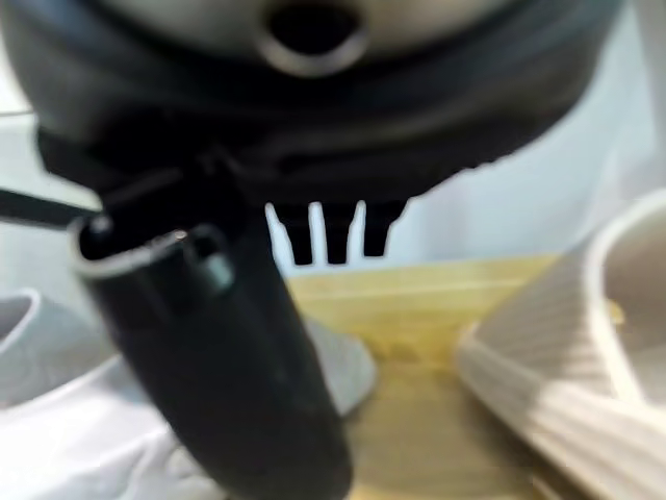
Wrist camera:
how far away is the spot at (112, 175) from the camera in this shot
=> 2.2 inches.
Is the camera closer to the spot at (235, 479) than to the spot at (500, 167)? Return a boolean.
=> True
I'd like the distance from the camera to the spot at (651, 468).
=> 2.4 inches.
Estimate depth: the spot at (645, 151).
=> 9.2 inches.
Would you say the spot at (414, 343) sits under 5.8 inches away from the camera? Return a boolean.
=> False
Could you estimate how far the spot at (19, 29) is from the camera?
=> 1.6 inches.
